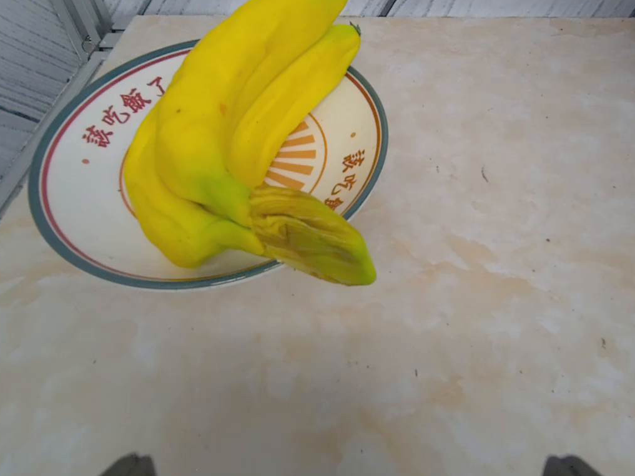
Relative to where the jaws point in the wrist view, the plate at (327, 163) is 0.9 centimeters up.
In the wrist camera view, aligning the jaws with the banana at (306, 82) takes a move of 1.7 centimeters left and 5.0 centimeters up.
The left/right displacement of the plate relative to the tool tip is 0.4 centimeters left.
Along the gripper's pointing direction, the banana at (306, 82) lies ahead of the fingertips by 19.4 centimeters.
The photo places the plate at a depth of 24.8 centimeters.
